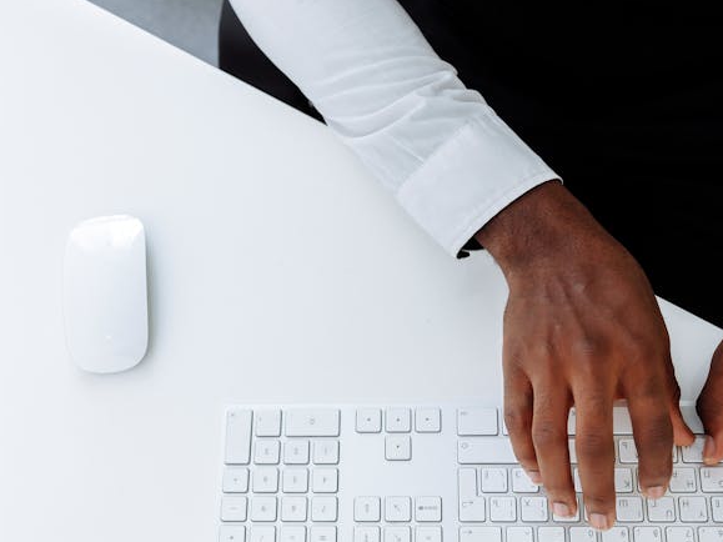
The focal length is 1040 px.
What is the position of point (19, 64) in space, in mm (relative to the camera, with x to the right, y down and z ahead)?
(-279, -167, 864)

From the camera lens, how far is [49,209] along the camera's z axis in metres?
0.82

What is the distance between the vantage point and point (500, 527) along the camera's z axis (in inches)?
27.7

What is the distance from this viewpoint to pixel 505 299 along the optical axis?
78cm

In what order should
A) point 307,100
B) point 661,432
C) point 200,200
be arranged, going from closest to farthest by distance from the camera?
point 661,432 → point 200,200 → point 307,100

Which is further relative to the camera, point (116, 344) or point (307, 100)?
point (307, 100)

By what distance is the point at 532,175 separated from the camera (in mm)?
790

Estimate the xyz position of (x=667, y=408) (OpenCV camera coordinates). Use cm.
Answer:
(21, 9, 70)

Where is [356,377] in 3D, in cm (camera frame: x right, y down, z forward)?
(0, 8, 76)

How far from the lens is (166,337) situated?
2.55ft

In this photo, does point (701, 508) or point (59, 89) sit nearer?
point (701, 508)

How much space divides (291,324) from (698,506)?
32 centimetres

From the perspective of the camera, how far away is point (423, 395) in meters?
0.75

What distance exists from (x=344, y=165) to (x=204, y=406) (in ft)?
0.72

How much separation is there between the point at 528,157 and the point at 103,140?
13.2 inches

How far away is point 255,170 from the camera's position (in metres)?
0.83

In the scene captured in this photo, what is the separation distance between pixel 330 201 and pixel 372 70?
107 millimetres

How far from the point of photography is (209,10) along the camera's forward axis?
1.74m

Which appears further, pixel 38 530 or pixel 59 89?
pixel 59 89

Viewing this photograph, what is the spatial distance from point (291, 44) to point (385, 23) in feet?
0.25

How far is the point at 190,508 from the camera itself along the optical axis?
729 millimetres

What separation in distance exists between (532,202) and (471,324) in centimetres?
10

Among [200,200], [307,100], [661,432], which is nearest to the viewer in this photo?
[661,432]
